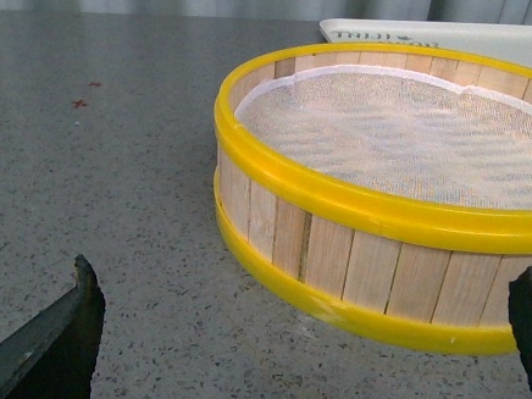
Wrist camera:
1. Question for the scene: gripper goes 10 cm ahead in its facing direction — is the yellow-rimmed wooden steamer basket at (x=389, y=266) still beyond it?
[A] No [B] Yes
[A] No
2. can u tell if the yellow-rimmed wooden steamer basket at (x=389, y=266) is left or right of gripper
[A] left [B] right
[B] right
